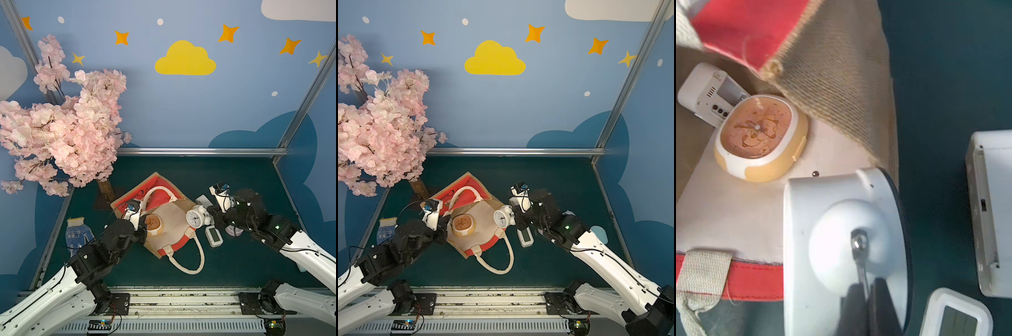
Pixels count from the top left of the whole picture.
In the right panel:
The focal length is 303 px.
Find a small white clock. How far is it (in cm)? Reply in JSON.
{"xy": [711, 96], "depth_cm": 34.3}
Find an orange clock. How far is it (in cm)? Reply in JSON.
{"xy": [759, 135], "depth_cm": 34.6}
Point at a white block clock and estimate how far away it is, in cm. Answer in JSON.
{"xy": [1008, 217], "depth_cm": 26.5}
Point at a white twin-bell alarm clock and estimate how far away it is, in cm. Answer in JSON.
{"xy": [838, 250], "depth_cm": 9.9}
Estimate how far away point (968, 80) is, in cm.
41.4
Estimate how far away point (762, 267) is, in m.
0.309
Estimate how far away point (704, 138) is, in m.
0.376
